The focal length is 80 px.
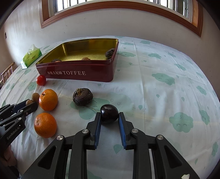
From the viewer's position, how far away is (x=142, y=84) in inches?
6.86

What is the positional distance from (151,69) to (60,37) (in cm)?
86.2

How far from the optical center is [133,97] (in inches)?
6.03

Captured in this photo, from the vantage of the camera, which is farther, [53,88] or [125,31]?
[125,31]

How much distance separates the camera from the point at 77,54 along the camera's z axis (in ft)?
0.925

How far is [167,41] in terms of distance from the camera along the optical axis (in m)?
0.447

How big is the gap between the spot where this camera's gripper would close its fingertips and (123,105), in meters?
0.031

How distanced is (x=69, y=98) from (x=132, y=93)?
0.405 feet

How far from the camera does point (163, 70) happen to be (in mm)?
212

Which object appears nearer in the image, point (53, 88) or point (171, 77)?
point (53, 88)

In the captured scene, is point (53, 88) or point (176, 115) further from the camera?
point (53, 88)

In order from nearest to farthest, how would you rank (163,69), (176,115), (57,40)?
(176,115)
(163,69)
(57,40)

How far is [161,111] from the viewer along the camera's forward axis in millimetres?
131

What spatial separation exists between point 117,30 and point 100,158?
2.271 feet

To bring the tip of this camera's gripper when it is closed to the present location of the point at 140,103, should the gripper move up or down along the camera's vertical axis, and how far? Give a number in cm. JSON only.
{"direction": "up", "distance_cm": 1.9}

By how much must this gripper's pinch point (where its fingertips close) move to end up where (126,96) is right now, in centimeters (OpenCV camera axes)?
(3.0, -3.0, 2.4)

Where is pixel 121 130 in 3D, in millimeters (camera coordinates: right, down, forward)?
(14, 41, 87)

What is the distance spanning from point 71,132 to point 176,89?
0.244m

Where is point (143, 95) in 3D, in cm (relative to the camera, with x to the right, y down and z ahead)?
(6.6, 0.5, 15.5)

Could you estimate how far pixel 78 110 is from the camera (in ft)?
0.453

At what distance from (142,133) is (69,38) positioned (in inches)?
33.84

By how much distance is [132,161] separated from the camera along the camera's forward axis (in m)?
0.084

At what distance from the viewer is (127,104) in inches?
5.67

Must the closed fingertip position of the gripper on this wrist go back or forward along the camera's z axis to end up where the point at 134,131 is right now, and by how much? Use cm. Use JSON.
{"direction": "back", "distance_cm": 5.4}

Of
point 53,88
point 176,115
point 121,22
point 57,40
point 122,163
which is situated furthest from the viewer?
point 57,40

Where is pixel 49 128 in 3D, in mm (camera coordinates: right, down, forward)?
(-87, 50, 92)

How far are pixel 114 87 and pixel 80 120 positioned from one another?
9.1 cm
